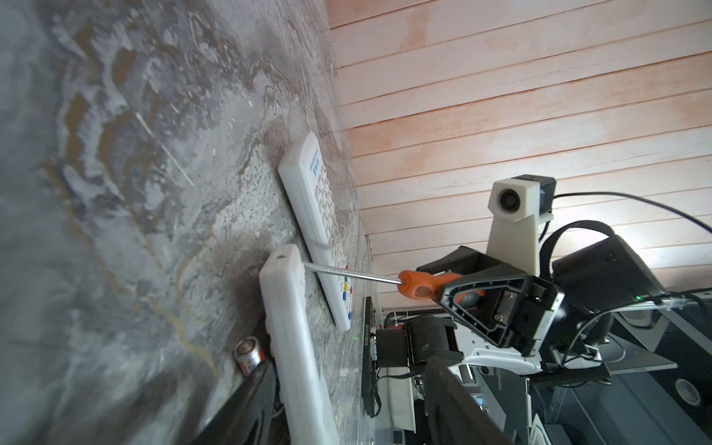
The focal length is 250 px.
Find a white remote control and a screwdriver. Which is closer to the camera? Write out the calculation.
White remote control: pixel (302, 382), depth ≈ 11.0 cm
Screwdriver: pixel (419, 284), depth ≈ 19.5 cm
Comparison: 11.0 < 19.5
Answer: white remote control
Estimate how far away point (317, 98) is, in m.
0.297
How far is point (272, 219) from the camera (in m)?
0.153
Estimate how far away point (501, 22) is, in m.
0.495
